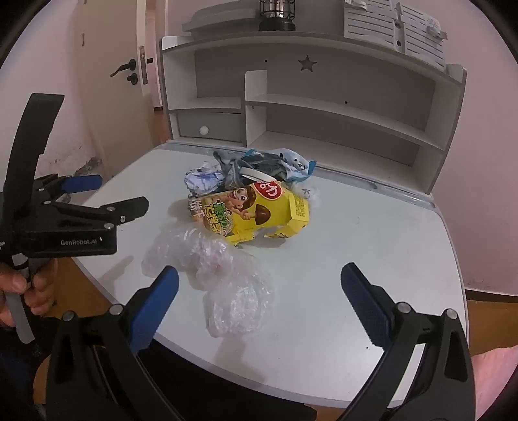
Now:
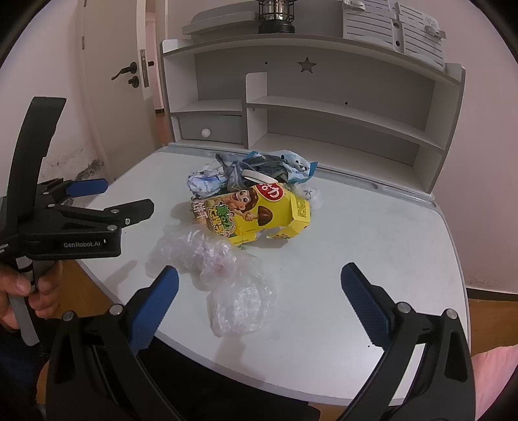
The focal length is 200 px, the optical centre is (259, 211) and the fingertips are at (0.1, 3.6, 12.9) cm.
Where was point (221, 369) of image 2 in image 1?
[218, 370]
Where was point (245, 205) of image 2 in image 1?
[243, 204]
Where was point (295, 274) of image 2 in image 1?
[291, 273]
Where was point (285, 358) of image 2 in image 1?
[281, 360]
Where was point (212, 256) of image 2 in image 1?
[208, 255]
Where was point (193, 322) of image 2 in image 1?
[190, 322]
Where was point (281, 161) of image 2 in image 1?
[280, 159]
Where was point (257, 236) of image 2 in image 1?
[255, 235]
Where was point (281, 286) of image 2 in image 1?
[279, 286]
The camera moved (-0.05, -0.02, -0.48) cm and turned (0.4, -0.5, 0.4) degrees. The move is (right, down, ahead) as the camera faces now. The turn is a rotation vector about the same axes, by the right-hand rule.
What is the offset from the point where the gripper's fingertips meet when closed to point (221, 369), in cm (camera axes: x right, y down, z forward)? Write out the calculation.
Same point in image 1: (218, 370)
Lens distortion: too large to triangulate
Estimated depth: about 15.9 cm
Right of the camera: about -4.1 cm
Down from the camera: about 16.6 cm
From the fingertips = (right, down, depth) - fingertips = (-4.1, 16.6, 15.9) - (0.1, 3.6, 12.9) = (-4.2, 13.0, 3.0) cm
Between the fingers? no
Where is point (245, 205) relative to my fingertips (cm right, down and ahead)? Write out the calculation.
Same point in image 1: (243, 204)
Lens distortion: small
Without the rotation = (243, 204) rotated by (-0.4, 0.5, -0.4) degrees = (245, 206)
Parallax in y = 206 - 205 = 1 px, too small to triangulate
Estimated depth: about 26.0 cm
Right of the camera = (x - centre x) * depth / focal length = (245 - 259) * 26.0 / 200 = -1.8 cm
Down from the camera = (y - centre y) * depth / focal length = (205 - 211) * 26.0 / 200 = -0.8 cm
From the fingertips = (right, down, depth) - fingertips = (-1.8, -0.8, 26.0) - (0.1, 3.6, 12.9) = (-1.9, -4.4, 13.1) cm
Between the fingers? no
